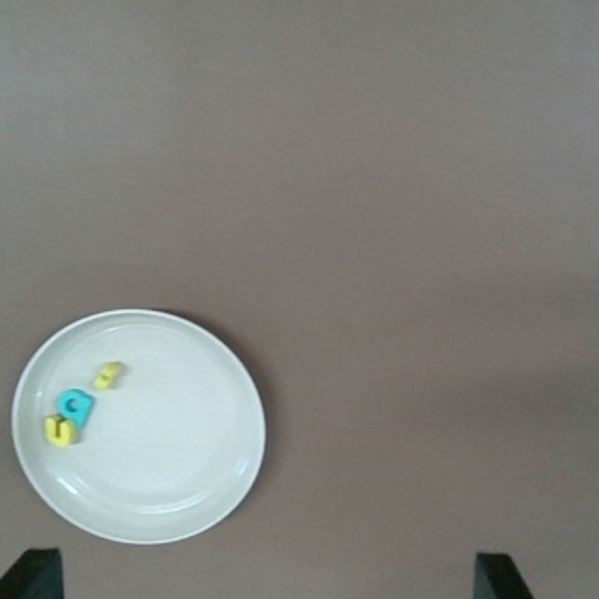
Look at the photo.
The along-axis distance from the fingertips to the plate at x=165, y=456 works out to 16 inches.
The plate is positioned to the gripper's left.
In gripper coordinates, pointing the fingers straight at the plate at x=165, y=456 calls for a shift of 5 inches left and 4 inches down.
